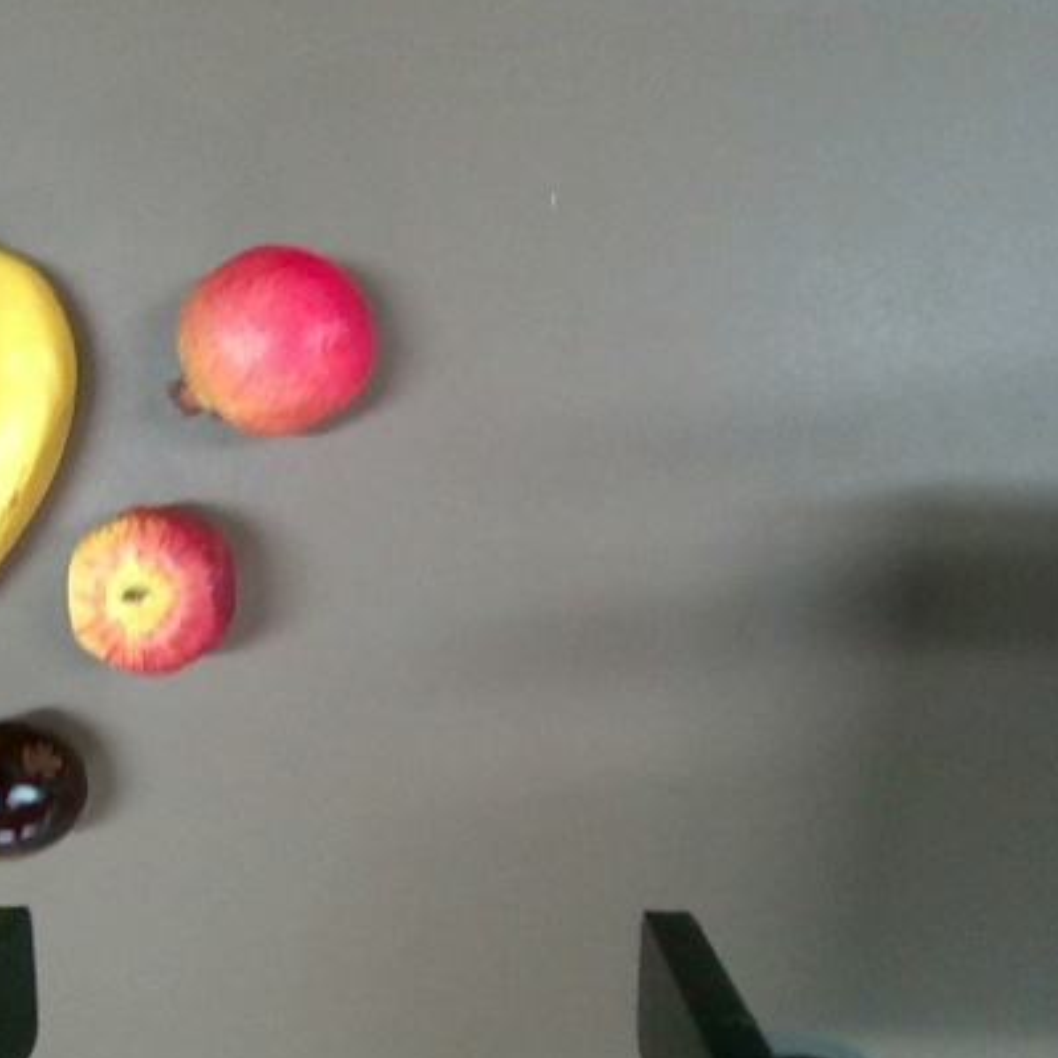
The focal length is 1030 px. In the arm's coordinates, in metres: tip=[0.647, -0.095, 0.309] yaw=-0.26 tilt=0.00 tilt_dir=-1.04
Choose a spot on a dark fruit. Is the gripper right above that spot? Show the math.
Dark fruit: pixel (14, 786)
Spot straight below the gripper: (377, 649)
Error right in the image: about -0.154 m
Error up in the image: about -0.047 m
Image right, in the arm's axes = (cos(yaw), sin(yaw)) = (cos(-0.26), sin(-0.26)) = (0.966, -0.257)
Image up, in the arm's axes = (-sin(yaw), cos(yaw)) = (0.257, 0.966)
Move = error right * image right + error up * image up = -0.154 * (0.966, -0.257) + (-0.047) * (0.257, 0.966) = (-0.161, -0.006) m
Goal = tip + move = (0.647, -0.095) + (-0.161, -0.006) = (0.486, -0.101) m
Length of the move = sqrt((-0.161)^2 + (-0.006)^2) = 0.161 m
Lined up (within 0.02 m)? 0.161 >= 0.02, so no
